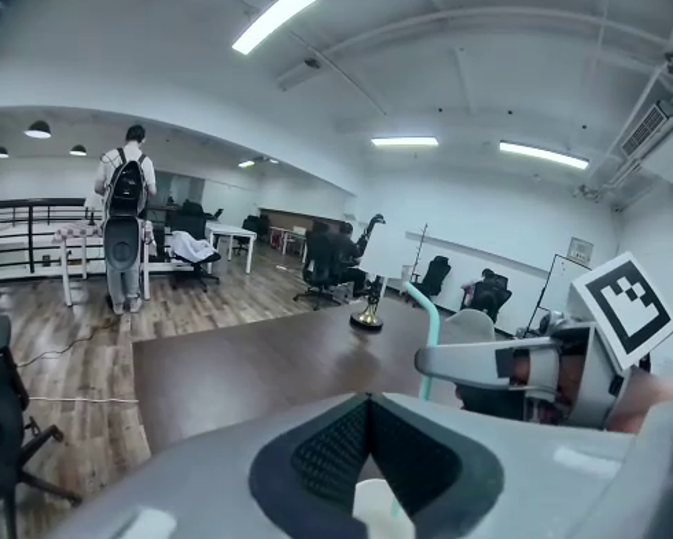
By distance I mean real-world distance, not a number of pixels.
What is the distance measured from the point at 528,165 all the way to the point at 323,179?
382.5 centimetres

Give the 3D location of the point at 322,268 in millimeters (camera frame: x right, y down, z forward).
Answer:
(-181, -10, 2585)

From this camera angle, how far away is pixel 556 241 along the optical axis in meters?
2.316

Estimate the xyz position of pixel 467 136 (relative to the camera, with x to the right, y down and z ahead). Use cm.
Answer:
(206.2, -226.4, 272.4)

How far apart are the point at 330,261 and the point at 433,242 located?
2387 mm

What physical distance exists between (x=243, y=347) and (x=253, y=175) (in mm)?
6391

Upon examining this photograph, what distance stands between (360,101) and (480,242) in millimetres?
3207

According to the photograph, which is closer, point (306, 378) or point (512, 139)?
point (306, 378)

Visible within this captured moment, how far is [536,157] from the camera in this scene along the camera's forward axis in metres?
2.205

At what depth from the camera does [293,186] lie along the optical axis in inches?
227.82

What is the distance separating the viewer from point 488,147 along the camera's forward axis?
2687mm

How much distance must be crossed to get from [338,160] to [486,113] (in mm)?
2888

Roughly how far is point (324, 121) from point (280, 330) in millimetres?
4342

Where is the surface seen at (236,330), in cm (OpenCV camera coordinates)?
(-27.8, 16.3, 53.7)

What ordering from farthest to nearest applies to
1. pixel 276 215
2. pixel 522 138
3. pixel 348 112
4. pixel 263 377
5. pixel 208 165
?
1. pixel 276 215
2. pixel 208 165
3. pixel 348 112
4. pixel 522 138
5. pixel 263 377

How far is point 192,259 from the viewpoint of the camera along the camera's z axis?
227.5 centimetres

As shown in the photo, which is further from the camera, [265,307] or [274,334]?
[265,307]

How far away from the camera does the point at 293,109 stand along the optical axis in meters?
3.207

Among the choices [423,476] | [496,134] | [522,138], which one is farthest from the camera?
[496,134]

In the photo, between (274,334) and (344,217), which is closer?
(274,334)

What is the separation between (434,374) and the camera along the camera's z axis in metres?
0.129

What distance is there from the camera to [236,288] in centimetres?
277.3

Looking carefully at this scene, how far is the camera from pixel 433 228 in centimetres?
378.7
